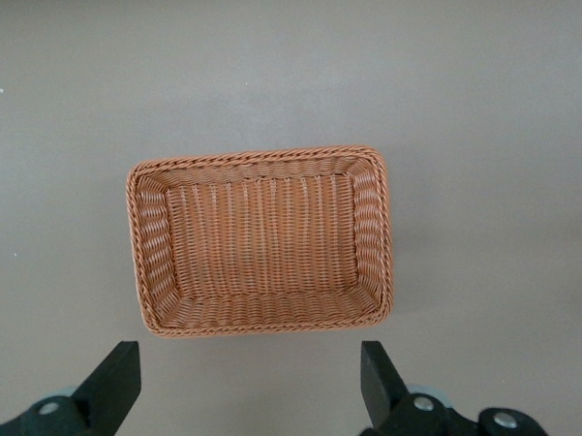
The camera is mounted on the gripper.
**Question:** Can you tell me the distance from the gripper's fingers to the brown basket at pixel <254, 241>? Measure in mm. Answer in JSON.
**Answer:** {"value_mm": 390}

